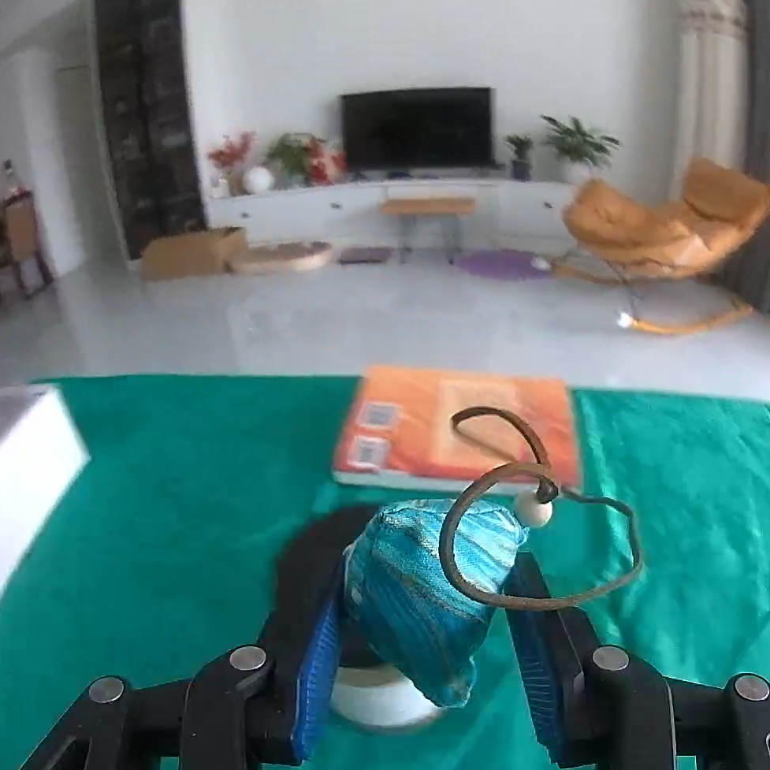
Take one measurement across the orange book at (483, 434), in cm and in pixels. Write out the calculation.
Real size: about 21.3 cm
Edges: (344, 424), (577, 441)
Size in pixels = sqrt((577 - 344)^2 + (441 - 424)^2) = 234 px
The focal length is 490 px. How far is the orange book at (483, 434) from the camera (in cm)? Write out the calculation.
Distance = focal length * real size / size in pixels = 490 * 21.3 / 234 = 44.6 cm
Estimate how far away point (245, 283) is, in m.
2.460
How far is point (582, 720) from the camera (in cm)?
6.7
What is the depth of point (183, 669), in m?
0.281
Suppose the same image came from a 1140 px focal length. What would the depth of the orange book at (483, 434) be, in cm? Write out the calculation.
Distance = focal length * real size / size in pixels = 1140 * 21.3 / 234 = 103.8 cm
